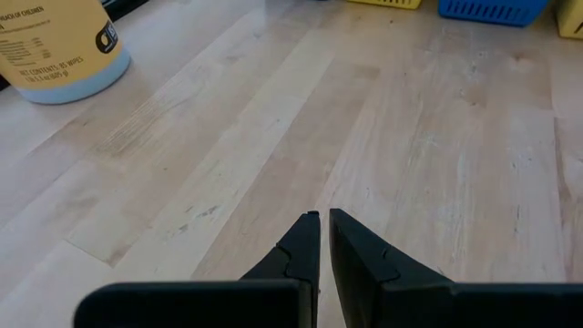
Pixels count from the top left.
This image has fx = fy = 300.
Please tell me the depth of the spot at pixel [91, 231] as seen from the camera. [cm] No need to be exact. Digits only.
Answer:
19
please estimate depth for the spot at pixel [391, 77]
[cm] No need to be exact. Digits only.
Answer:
27
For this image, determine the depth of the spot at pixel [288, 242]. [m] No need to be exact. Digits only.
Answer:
0.08
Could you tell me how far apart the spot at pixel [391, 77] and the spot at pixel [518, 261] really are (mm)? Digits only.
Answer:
175
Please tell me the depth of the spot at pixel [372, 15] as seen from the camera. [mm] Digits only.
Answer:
342
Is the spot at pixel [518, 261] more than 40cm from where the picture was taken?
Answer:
nope
